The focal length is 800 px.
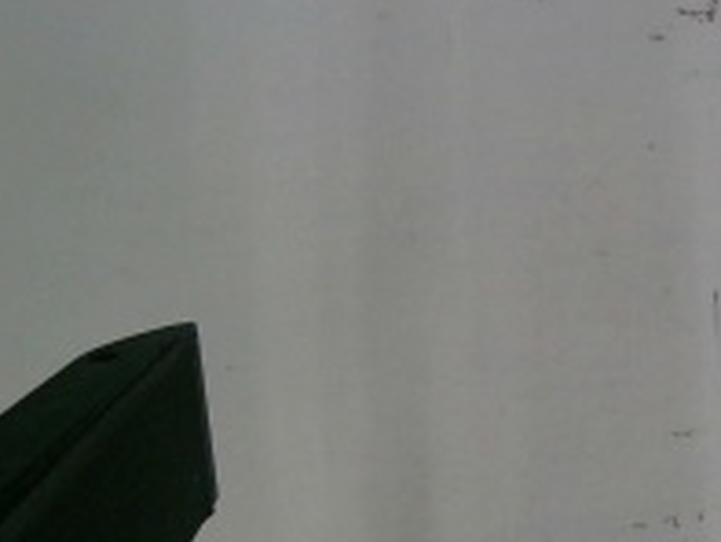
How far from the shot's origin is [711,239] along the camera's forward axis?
23.9cm

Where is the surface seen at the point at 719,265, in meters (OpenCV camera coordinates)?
(0.114, -0.002, 0.239)

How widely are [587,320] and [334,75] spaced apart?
0.344ft

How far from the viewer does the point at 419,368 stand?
235mm

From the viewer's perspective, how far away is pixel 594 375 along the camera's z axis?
9.28 inches

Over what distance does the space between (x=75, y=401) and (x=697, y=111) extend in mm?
219

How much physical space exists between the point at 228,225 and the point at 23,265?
0.179ft

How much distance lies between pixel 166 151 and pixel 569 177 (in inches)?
4.61

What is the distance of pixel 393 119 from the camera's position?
240mm

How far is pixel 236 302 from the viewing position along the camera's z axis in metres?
0.24

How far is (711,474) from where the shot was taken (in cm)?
23.4

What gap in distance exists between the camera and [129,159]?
238 mm

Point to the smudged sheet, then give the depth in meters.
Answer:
(558, 236), 0.238 meters

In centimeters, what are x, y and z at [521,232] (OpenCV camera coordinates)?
(4.9, -1.2, 23.8)

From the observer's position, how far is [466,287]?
0.24m
